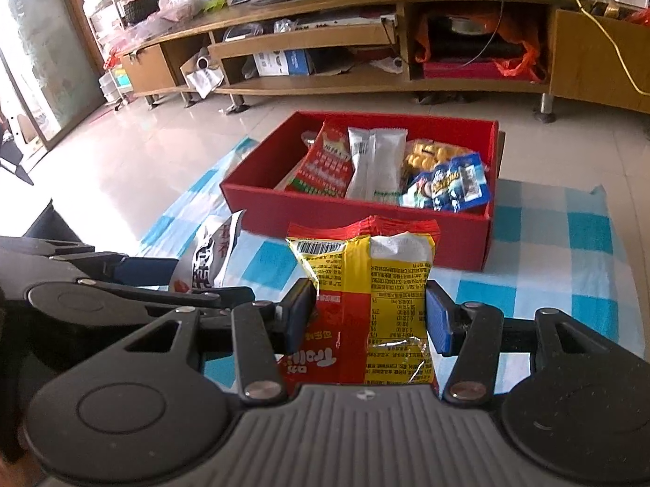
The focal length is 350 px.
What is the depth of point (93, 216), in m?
1.00
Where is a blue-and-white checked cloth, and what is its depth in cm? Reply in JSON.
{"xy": [558, 251], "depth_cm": 31.5}
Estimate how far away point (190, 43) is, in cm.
133.8
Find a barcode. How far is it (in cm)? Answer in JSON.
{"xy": [305, 247], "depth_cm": 14.6}
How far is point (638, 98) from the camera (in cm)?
66.0
